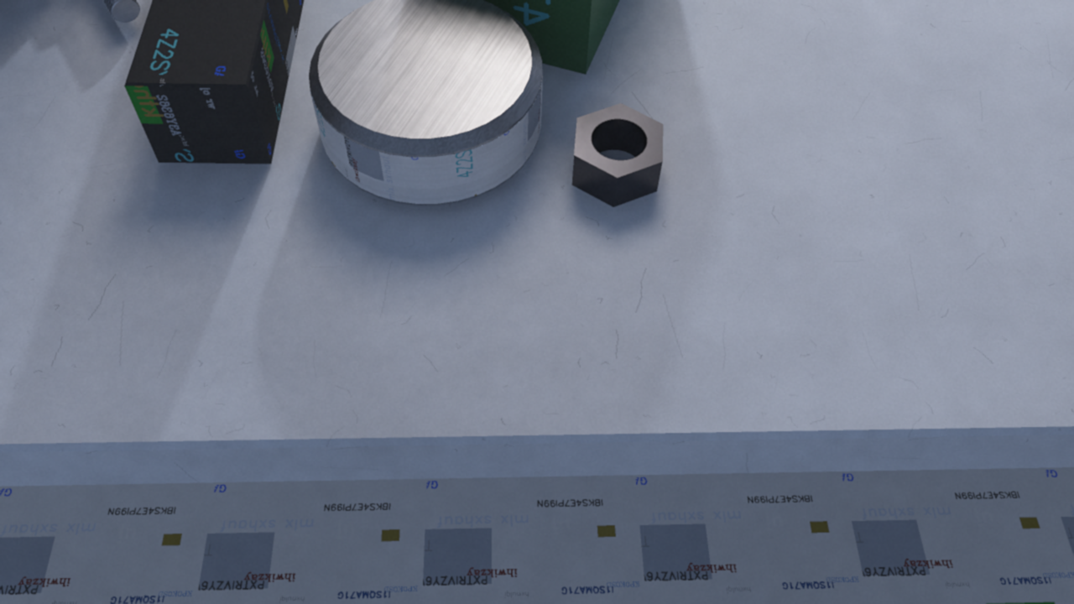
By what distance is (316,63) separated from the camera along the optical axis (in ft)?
1.172

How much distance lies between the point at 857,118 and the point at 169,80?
260 mm

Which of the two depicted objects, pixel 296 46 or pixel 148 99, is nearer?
pixel 148 99

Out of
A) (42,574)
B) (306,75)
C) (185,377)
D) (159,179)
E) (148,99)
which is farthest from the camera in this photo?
(42,574)

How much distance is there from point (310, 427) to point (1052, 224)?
0.276m

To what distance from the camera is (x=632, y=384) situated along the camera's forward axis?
325mm

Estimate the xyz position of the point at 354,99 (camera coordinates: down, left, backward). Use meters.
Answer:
(-0.071, 0.064, -0.346)

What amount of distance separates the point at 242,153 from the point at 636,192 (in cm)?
14.7

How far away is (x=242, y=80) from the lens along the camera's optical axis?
1.123 ft

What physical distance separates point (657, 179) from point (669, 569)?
89.7 cm

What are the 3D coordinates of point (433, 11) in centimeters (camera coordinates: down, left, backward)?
(-10.9, 3.9, -37.3)

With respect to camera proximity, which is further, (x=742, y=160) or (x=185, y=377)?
(x=742, y=160)

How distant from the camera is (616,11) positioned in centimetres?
42.7

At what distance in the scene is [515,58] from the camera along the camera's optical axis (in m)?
0.359

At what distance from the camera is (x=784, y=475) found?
4.092 feet

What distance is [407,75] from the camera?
353 millimetres

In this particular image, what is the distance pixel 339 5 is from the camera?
42.6 cm
